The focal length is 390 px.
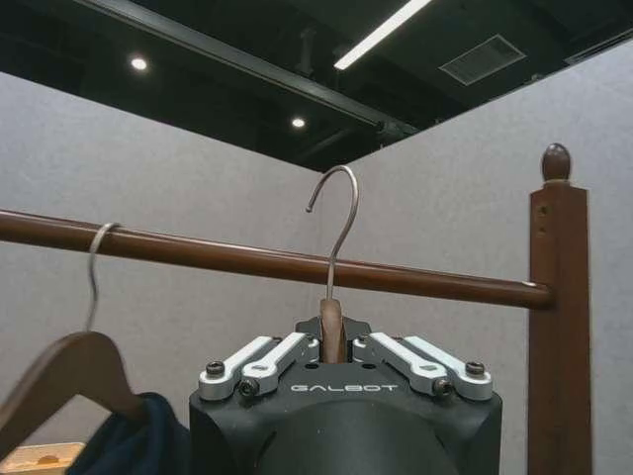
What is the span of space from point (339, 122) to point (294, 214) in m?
2.805

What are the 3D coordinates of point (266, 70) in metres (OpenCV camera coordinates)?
(-0.445, -1.637, 3.726)

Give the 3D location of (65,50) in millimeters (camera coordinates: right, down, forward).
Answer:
(-2736, -2100, 4256)

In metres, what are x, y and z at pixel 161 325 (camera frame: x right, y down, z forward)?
(-0.734, 0.412, 1.878)

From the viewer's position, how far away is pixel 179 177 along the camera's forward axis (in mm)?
1965

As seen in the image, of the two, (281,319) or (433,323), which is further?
(281,319)

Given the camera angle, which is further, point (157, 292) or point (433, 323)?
point (157, 292)

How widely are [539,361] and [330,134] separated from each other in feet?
16.471

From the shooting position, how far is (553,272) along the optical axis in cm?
35.7

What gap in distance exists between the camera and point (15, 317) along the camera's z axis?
5.268 ft

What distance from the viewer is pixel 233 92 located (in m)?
5.108

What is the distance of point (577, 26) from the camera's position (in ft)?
9.990

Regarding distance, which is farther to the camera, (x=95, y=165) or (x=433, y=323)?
(x=95, y=165)

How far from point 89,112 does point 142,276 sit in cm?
80.6

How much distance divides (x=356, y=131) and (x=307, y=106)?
0.670 meters

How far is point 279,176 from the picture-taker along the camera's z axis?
2255 mm

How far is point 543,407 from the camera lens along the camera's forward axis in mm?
344

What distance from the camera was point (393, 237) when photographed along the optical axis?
1.776 m

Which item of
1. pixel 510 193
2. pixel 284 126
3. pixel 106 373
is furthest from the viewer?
pixel 284 126

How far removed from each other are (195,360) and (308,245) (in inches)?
34.62

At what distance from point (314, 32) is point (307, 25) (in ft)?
0.332

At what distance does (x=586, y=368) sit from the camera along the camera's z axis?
0.339 metres

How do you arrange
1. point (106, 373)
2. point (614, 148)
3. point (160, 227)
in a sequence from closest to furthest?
point (106, 373) → point (614, 148) → point (160, 227)
